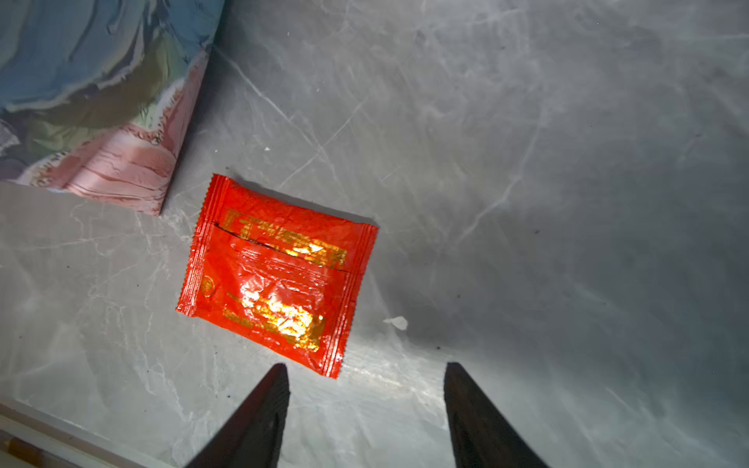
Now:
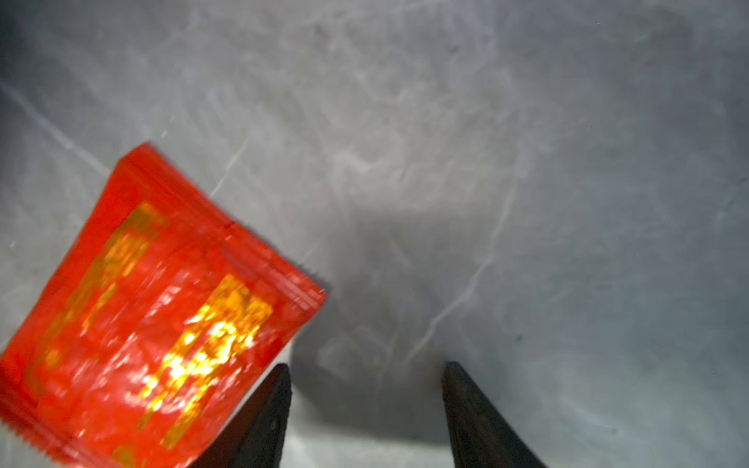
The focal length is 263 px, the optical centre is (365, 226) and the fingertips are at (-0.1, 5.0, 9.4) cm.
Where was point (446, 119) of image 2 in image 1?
[495, 89]
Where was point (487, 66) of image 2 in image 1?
[524, 58]
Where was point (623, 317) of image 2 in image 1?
[611, 223]
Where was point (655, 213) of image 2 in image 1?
[634, 153]
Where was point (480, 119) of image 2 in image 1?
[517, 89]
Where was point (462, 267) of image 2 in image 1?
[500, 181]
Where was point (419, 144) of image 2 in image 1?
[477, 103]
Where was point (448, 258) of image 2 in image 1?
[490, 174]
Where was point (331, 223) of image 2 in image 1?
[415, 148]
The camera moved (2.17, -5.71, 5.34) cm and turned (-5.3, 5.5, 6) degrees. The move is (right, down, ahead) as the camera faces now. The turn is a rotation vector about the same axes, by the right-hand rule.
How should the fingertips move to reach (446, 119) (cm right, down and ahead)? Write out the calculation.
Match in image 1: (495, 89)
Lens distortion: small, but non-square pixels can throw off triangulation
Depth: about 9.1 cm
Right of the camera: about 2.8 cm
Down from the camera: about -3.5 cm
Offset = (right, down, depth) - fingertips = (2.8, -3.5, 9.1) - (-0.1, 5.0, 9.4) = (2.9, -8.5, -0.3) cm
Between the fingers? no
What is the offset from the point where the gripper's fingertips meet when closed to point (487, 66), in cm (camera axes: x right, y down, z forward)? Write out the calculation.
Match in image 1: (524, 58)
Lens distortion: small, but non-square pixels can throw off triangulation
Depth: about 8.9 cm
Right of the camera: about 4.2 cm
Down from the camera: about -5.1 cm
Offset = (right, down, depth) - fingertips = (4.2, -5.1, 8.9) - (-0.1, 5.0, 9.4) = (4.3, -10.1, -0.5) cm
Between the fingers? no
